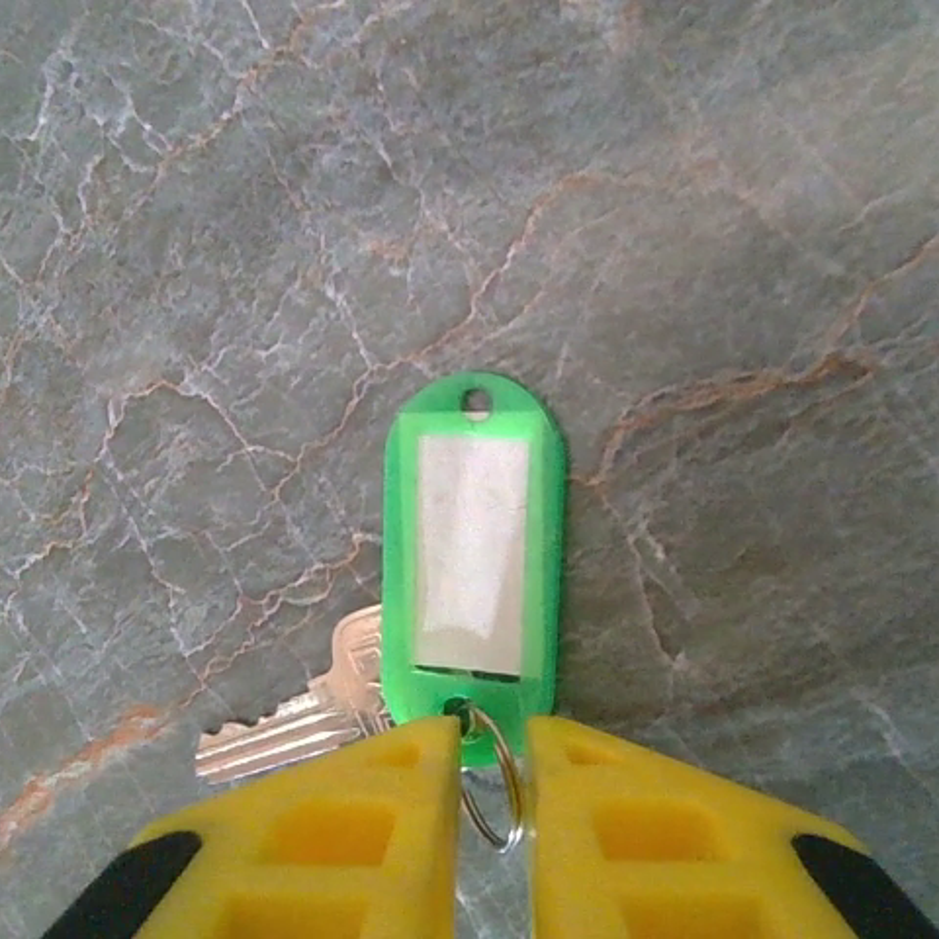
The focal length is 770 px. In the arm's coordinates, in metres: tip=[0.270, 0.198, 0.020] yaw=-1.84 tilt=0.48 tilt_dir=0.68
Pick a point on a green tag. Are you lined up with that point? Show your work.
Green tag: pixel (474, 546)
Spot straight below the gripper: (497, 748)
Offset right in the picture ≈ -0.003 m
Offset up in the picture ≈ 0.025 m
Picture right, in the arm's axes = (cos(yaw), sin(yaw)) = (cos(-1.84), sin(-1.84)) = (-0.266, -0.964)
Picture up, in the arm's axes = (-sin(yaw), cos(yaw)) = (0.964, -0.266)
Move = offset right × picture right + offset up × picture up = -0.003 × (-0.266, -0.964) + 0.025 × (0.964, -0.266) = (0.025, -0.004) m
Goal = tip + move = (0.270, 0.198) + (0.025, -0.004) = (0.295, 0.194) m
Distance to move = √(0.025² + (-0.004)²) = 0.025 m
Lined up (within 0.02 m)? 0.025 ≥ 0.02, so no
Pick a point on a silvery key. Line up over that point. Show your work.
Silvery key: pixel (282, 730)
Spot straight below the gripper: (497, 748)
Offset right in the picture ≈ -0.034 m
Offset up in the picture ≈ -0.007 m, ignoring height (the point only appears above the landing spot because of the viewpoint)
Picture right, in the arm's axes = (cos(yaw), sin(yaw)) = (cos(-1.84), sin(-1.84)) = (-0.266, -0.964)
Picture up, in the arm's axes = (-sin(yaw), cos(yaw)) = (0.964, -0.266)
Move = offset right × picture right + offset up × picture up = -0.034 × (-0.266, -0.964) + (-0.007) × (0.964, -0.266) = (0.002, 0.035) m
Goal = tip + move = (0.270, 0.198) + (0.002, 0.035) = (0.272, 0.233) m
Distance to move = √(0.002² + 0.035²) = 0.035 m
Lined up before the move (within 0.02 m)? 0.035 ≥ 0.02, so no
